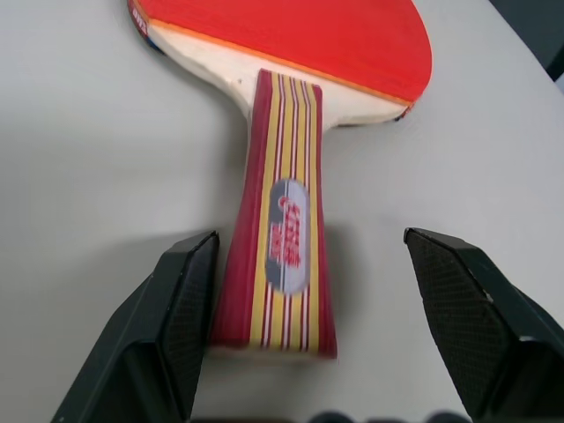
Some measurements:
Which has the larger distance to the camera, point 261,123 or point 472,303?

point 261,123

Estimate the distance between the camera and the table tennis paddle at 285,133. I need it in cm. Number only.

11.3

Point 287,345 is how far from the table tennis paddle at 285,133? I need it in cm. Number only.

6.5

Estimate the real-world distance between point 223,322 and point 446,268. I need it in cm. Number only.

5.3

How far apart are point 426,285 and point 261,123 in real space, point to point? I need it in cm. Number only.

6.9

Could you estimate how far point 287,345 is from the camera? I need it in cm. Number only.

8.1

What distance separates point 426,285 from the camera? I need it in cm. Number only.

9.2

